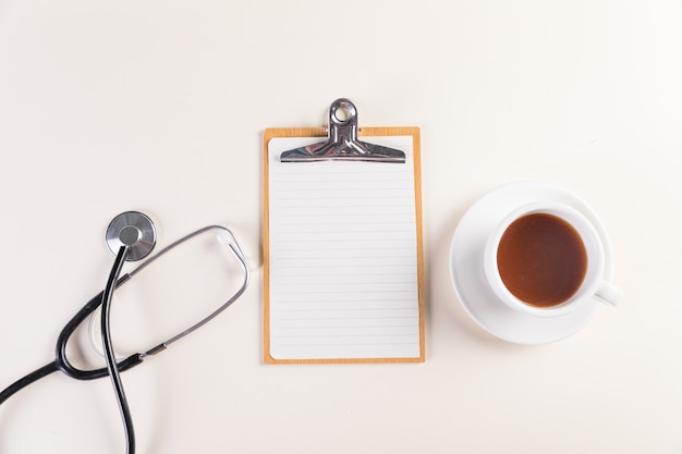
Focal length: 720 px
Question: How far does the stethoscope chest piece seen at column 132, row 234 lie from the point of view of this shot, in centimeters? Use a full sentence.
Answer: The estimated depth of the stethoscope chest piece seen at column 132, row 234 from the camera is 68.8 centimeters.

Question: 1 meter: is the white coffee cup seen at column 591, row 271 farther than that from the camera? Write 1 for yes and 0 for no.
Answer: 0

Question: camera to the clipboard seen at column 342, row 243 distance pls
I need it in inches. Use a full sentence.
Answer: From the lens, the clipboard seen at column 342, row 243 is about 27.1 inches away.

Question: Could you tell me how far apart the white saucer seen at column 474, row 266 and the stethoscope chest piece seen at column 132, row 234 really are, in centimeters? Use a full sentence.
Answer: As the crow flies, the white saucer seen at column 474, row 266 to the stethoscope chest piece seen at column 132, row 234 is 32.4 centimeters.

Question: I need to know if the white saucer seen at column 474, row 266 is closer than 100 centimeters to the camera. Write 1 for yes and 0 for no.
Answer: 1

